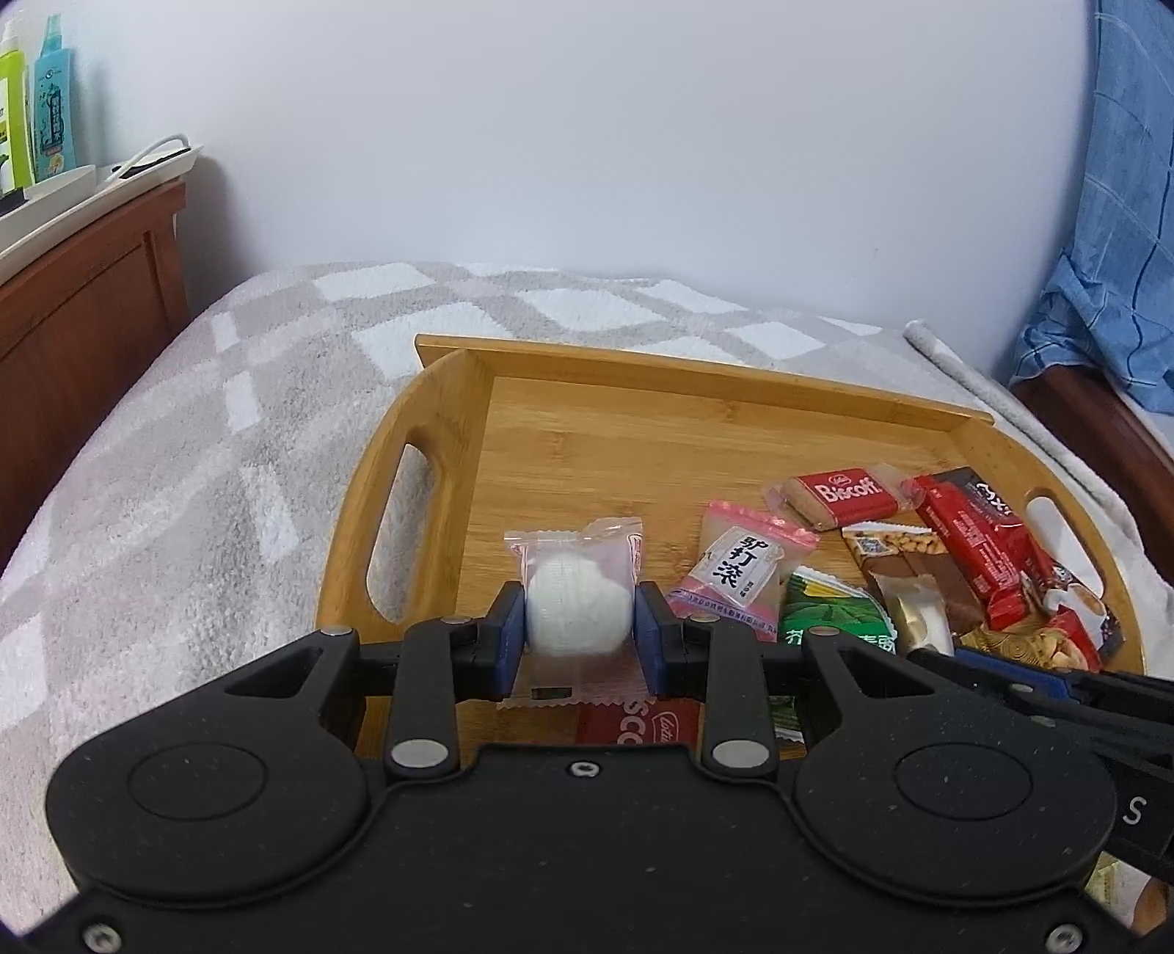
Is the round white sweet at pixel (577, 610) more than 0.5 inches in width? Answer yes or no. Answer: Yes
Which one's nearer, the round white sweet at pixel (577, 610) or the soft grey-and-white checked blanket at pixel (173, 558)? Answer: The round white sweet
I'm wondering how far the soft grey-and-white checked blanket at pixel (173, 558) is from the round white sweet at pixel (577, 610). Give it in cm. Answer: About 17.8 centimetres
